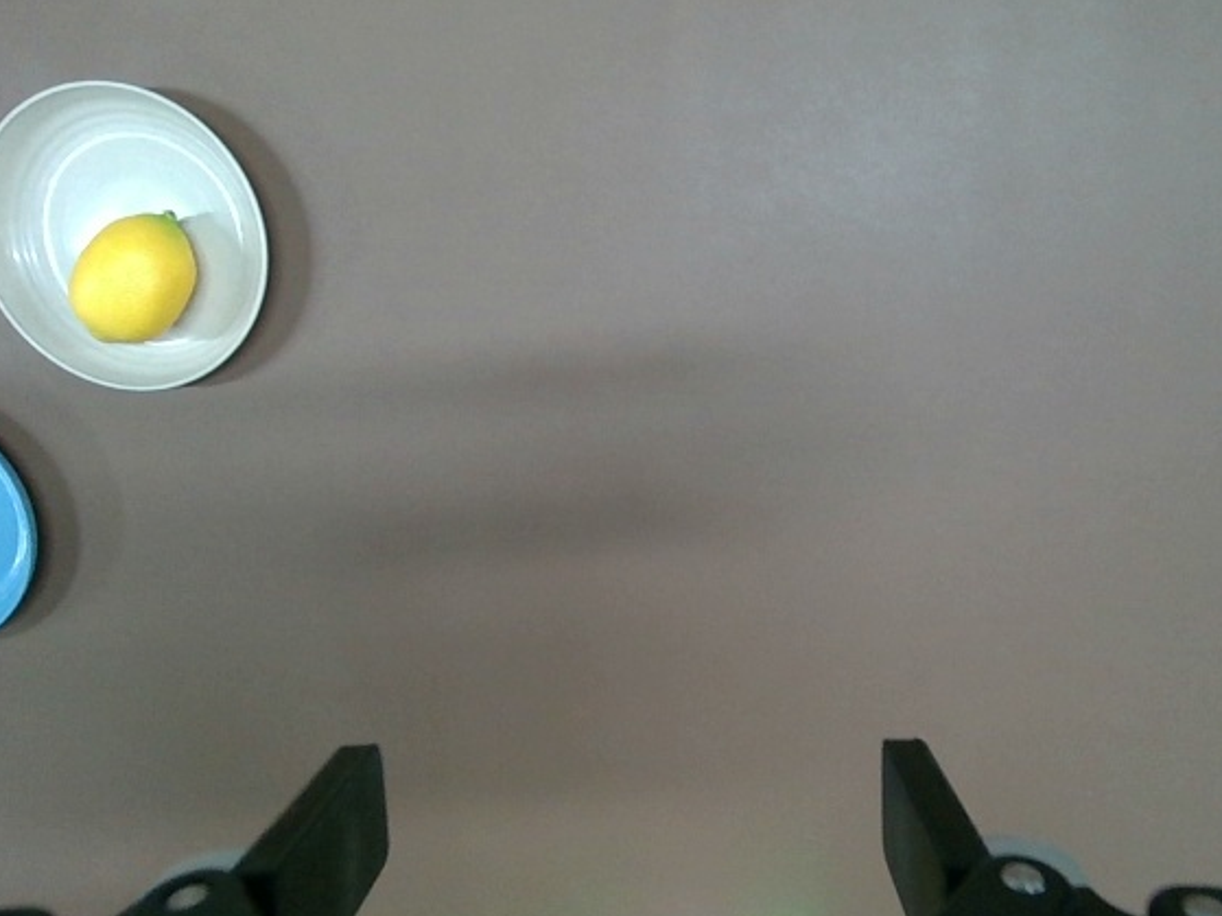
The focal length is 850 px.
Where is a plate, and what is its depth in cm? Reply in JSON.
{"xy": [86, 156], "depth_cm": 56.2}
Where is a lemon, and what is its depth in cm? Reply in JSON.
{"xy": [134, 276], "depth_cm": 53.0}
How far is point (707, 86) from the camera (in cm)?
53.8
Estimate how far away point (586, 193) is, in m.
0.556
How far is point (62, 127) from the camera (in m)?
0.552
